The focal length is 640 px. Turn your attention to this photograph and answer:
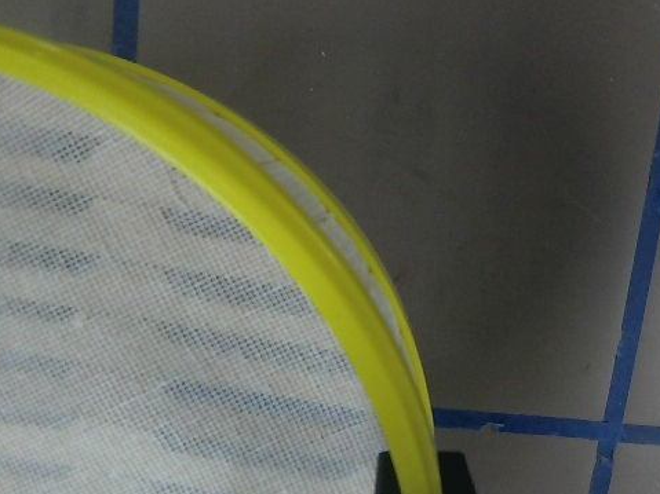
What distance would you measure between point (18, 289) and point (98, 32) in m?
0.15

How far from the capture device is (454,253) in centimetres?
28.7

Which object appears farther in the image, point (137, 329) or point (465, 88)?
point (465, 88)

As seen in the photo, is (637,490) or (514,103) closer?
(514,103)

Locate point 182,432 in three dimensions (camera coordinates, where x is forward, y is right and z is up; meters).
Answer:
(0.162, -0.037, -0.046)

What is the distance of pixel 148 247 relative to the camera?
0.15 metres

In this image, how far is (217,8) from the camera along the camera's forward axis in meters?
0.27

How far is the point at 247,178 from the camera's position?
0.377 feet

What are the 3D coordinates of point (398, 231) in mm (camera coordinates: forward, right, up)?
(285, 31, 7)

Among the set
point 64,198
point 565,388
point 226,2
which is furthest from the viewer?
point 565,388

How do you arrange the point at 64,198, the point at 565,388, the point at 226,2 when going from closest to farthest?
1. the point at 64,198
2. the point at 226,2
3. the point at 565,388

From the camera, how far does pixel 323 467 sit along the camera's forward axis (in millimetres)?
157

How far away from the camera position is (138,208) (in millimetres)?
149

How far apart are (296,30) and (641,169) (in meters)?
0.16

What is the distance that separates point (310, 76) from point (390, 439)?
18.8 centimetres

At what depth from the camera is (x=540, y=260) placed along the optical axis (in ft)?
0.94

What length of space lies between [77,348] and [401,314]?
0.261ft

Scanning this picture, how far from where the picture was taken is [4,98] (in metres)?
0.14

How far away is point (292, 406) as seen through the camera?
6.14 inches

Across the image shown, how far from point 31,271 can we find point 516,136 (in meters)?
0.20

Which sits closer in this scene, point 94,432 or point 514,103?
point 94,432

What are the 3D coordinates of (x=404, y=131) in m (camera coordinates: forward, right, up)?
(0.278, 0.032, 0.050)

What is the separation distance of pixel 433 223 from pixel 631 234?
3.61 inches
